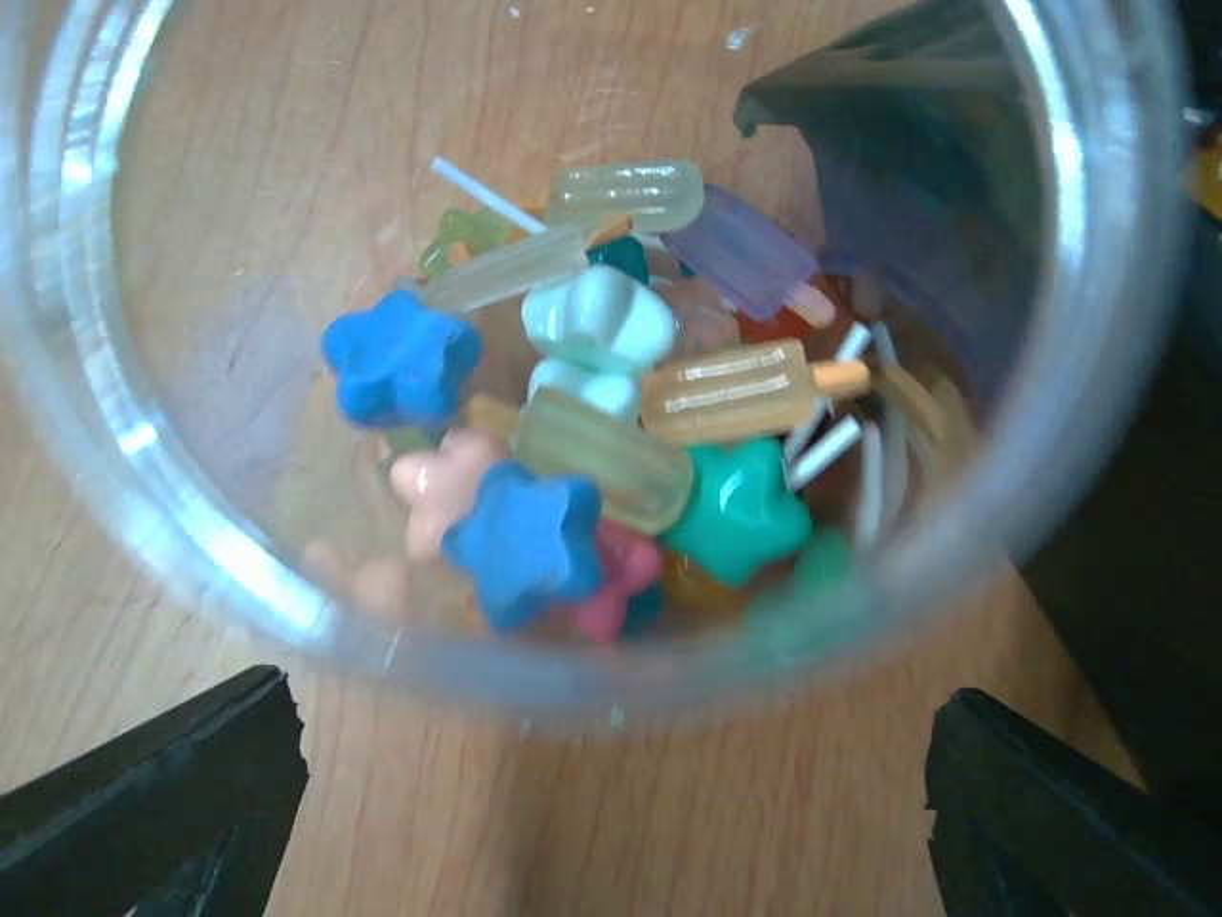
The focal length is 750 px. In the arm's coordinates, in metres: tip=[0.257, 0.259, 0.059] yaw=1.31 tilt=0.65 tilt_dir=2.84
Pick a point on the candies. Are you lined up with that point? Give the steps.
Candies: at (526, 541)
Spot straight below the gripper: (614, 686)
Offset right in the picture ≈ -0.013 m
Offset up in the picture ≈ 0.024 m
Picture right, in the arm's axes = (cos(yaw), sin(yaw)) = (cos(1.31), sin(1.31)) = (0.258, 0.966)
Picture up, in the arm's axes = (-sin(yaw), cos(yaw)) = (-0.966, 0.258)
Move = offset right × picture right + offset up × picture up = -0.013 × (0.258, 0.966) + 0.024 × (-0.966, 0.258) = (-0.027, -0.006) m
Target = tip + move = (0.257, 0.259) + (-0.027, -0.006) = (0.230, 0.253) m
Length of the move = √((-0.027)² + (-0.006)²) = 0.028 m
Lined up (within 0.02 m)? 0.028 ≥ 0.02, so no
